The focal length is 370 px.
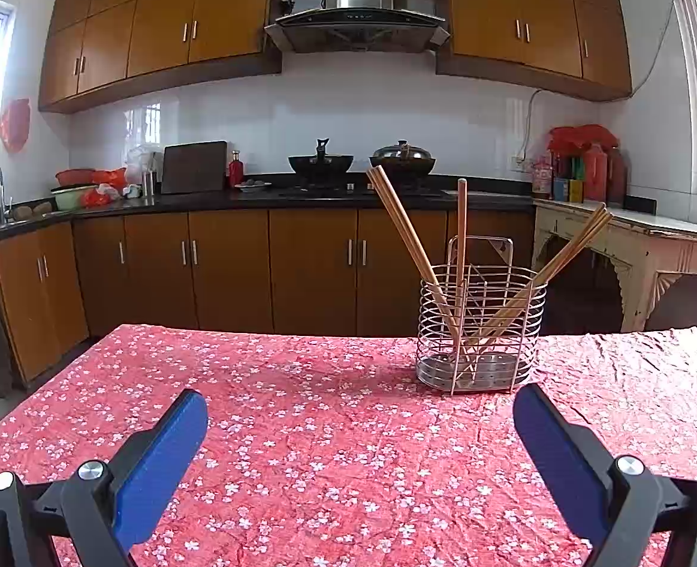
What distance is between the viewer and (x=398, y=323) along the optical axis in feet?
5.32

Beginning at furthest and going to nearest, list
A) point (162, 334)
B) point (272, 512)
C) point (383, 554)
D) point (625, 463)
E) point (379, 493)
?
1. point (162, 334)
2. point (379, 493)
3. point (272, 512)
4. point (383, 554)
5. point (625, 463)

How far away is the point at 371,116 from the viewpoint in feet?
6.20

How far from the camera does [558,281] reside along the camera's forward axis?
136.1 centimetres

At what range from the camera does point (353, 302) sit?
159.8 centimetres

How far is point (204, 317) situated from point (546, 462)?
1.73 m

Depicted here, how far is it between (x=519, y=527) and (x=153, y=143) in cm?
243.7

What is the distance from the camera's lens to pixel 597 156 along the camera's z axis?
59.52 inches

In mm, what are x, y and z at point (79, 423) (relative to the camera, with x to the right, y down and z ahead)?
(-288, 148, 296)

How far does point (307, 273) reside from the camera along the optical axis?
1566 mm

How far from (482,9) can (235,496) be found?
6.589ft

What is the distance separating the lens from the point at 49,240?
137.1 cm

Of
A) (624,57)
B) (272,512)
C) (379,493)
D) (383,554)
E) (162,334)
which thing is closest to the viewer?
(383,554)

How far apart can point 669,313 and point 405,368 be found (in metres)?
0.98

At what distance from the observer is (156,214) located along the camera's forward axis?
1505 mm

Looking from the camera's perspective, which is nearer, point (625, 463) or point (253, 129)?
point (625, 463)

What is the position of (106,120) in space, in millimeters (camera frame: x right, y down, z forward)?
(-1633, -1082, 1915)

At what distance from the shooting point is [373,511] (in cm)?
23.9

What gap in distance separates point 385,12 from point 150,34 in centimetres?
122.6

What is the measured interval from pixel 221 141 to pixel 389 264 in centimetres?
121.4

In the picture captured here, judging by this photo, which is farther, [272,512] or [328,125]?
[328,125]

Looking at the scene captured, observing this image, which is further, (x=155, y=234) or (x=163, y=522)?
(x=155, y=234)

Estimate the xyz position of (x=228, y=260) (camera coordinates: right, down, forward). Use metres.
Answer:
(-0.526, -0.099, 1.558)
